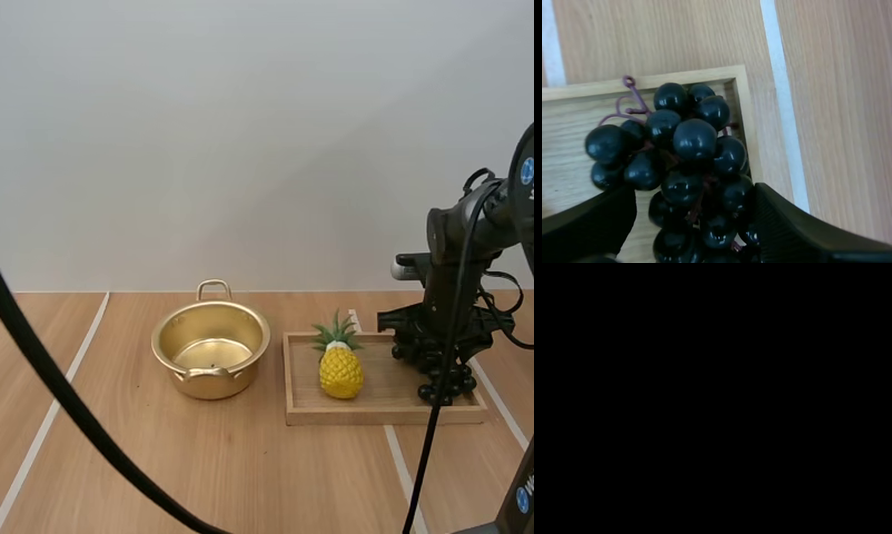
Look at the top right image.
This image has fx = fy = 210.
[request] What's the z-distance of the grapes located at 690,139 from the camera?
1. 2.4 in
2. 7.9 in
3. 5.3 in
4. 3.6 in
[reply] 4
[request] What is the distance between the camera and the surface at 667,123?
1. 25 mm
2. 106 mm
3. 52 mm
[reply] 2
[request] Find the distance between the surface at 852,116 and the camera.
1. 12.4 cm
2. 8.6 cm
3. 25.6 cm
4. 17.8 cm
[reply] 4
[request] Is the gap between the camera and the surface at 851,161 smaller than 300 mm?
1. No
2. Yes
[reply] 2
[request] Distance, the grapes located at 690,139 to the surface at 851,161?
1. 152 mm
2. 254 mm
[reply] 1
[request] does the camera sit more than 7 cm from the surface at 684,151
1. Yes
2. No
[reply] 1
